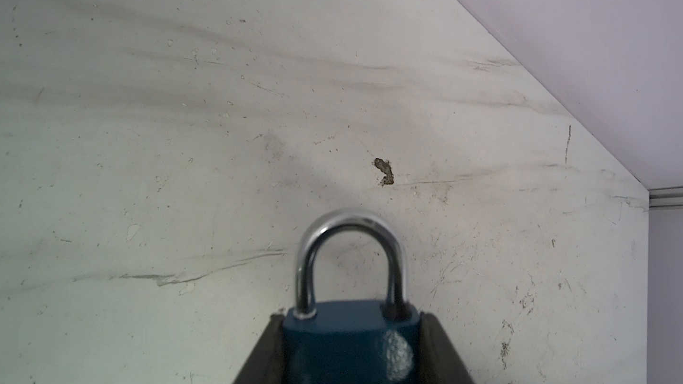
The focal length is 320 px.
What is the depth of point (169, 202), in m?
0.247
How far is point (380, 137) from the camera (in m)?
0.353
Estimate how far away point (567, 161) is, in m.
0.524
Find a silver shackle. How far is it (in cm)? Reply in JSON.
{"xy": [396, 298], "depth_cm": 8.8}
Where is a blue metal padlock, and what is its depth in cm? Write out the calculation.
Location: (351, 344)
Opposite edges: (282, 325), (419, 325)
Size in the image = 419 - 282 = 137 px
Physical size ≈ 3.5 cm
Distance from the camera = focal length · physical size / size in the image = 320 · 3.5 / 137 = 8.2 cm
